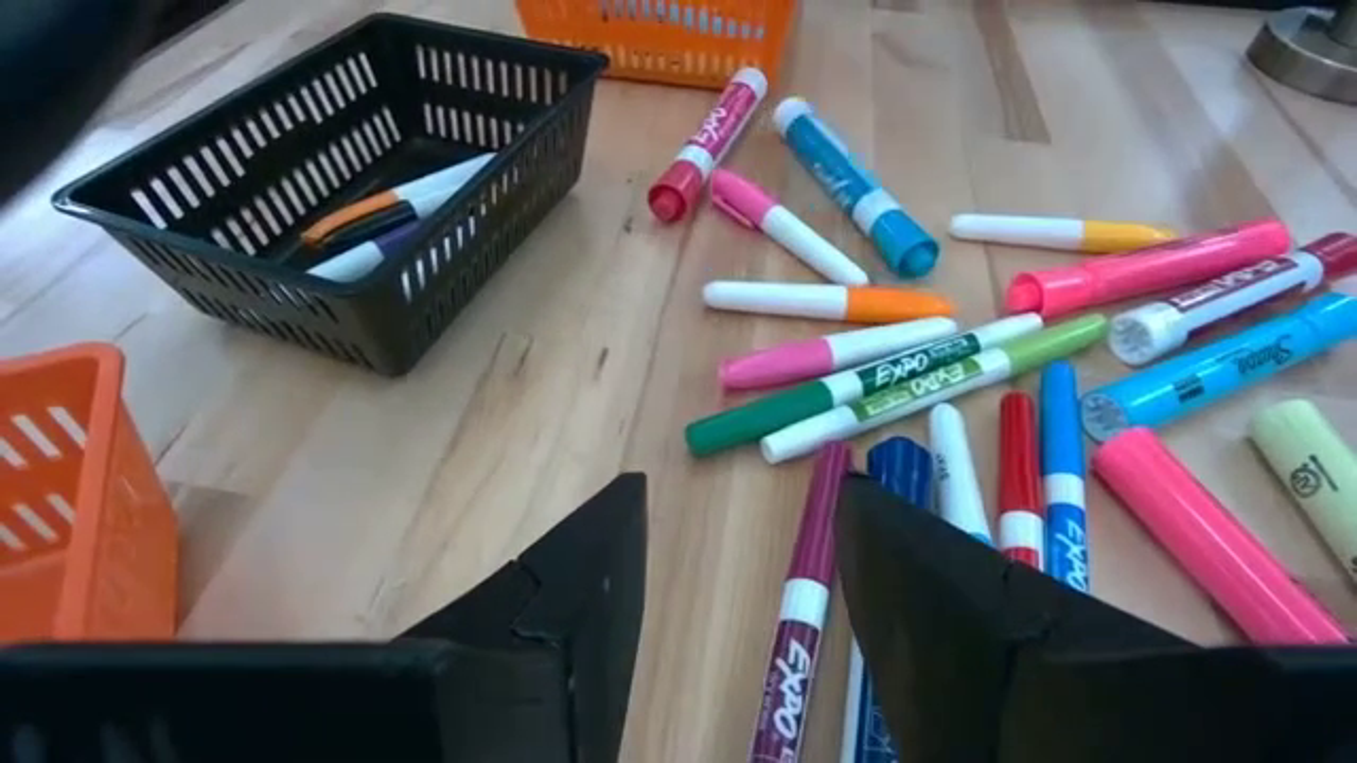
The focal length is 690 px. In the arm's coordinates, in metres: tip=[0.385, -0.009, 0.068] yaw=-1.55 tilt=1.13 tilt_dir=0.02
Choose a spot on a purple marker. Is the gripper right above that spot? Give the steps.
Purple marker: pixel (796, 624)
Where the gripper would land: (732, 692)
Gap right in the picture: about 0.015 m
Gap up in the picture: about 0.013 m
Picture right, in the arm's axes = (cos(yaw), sin(yaw)) = (cos(-1.55), sin(-1.55)) = (0.021, -1.000)
Picture up, in the arm's axes = (-sin(yaw), cos(yaw)) = (1.000, 0.021)
Move = gap right * picture right + gap up * picture up = 0.015 * (0.021, -1.000) + 0.013 * (1.000, 0.021) = (0.013, -0.015) m
New position = tip + move = (0.385, -0.009) + (0.013, -0.015) = (0.398, -0.024) m
Length of the move = sqrt(0.013^2 + (-0.015)^2) = 0.01985 m
Lined up (within 0.02 m)? 0.01985 < 0.02, so yes
